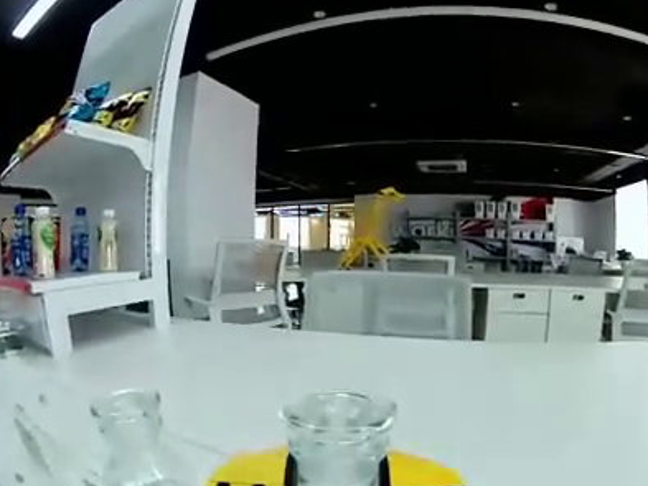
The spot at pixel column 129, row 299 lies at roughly 814 mm from the camera.
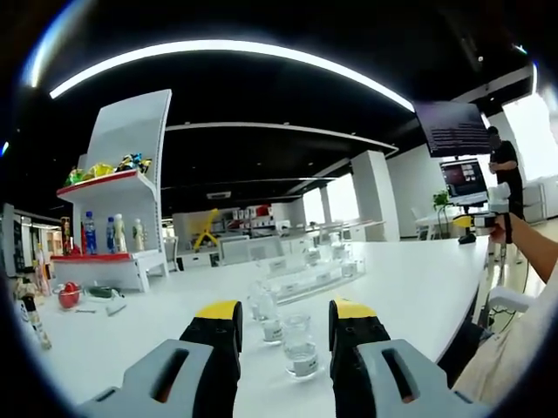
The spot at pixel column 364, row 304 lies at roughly 352 mm from the camera.
